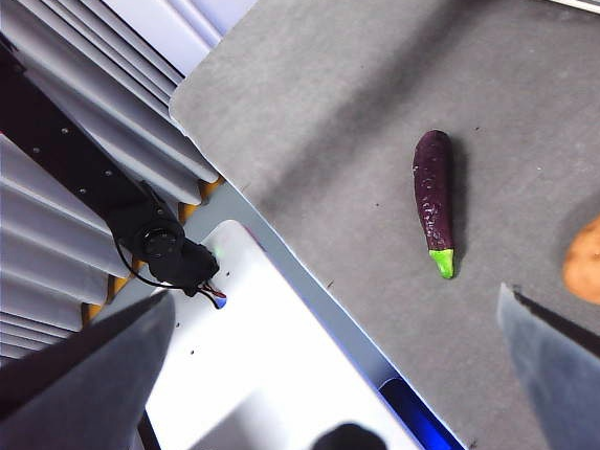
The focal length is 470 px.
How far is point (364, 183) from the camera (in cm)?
58.1
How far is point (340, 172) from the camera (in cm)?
60.7
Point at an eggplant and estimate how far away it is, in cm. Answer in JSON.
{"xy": [434, 156], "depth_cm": 50.5}
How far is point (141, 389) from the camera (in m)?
0.109
